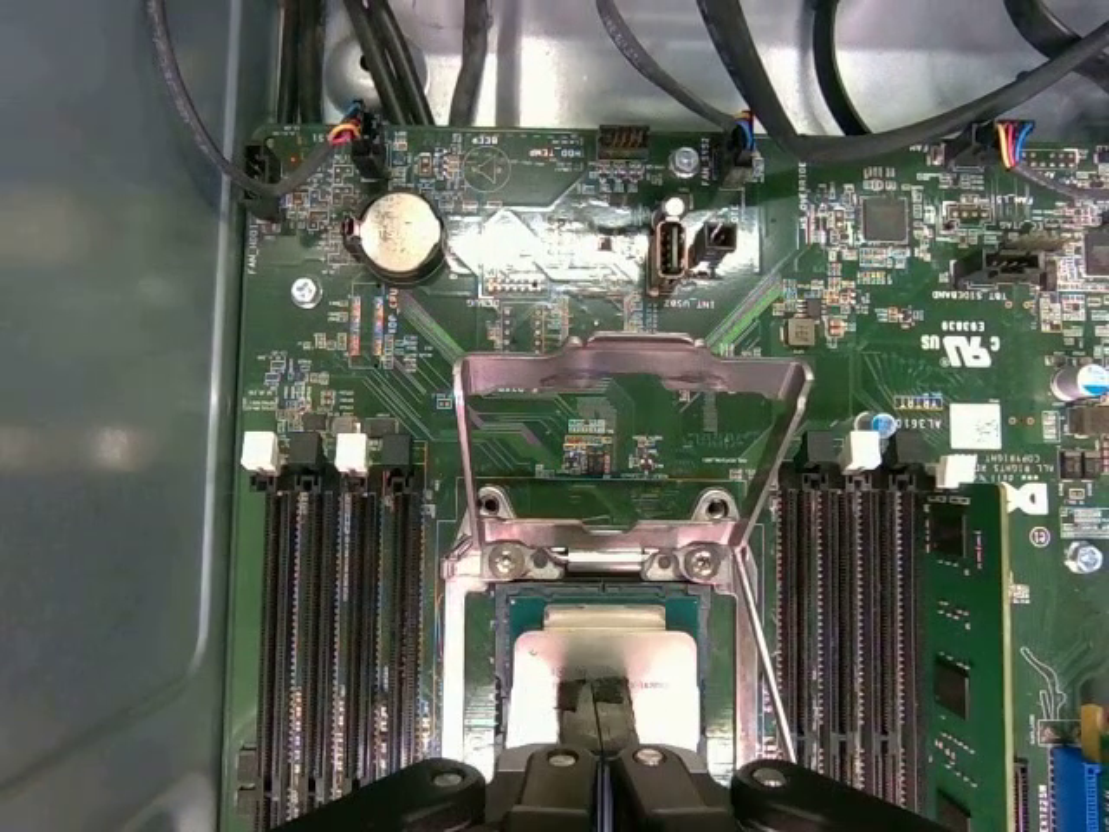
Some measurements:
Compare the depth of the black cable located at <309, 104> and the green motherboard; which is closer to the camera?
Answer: green motherboard
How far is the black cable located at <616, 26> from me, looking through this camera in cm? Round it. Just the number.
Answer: 12
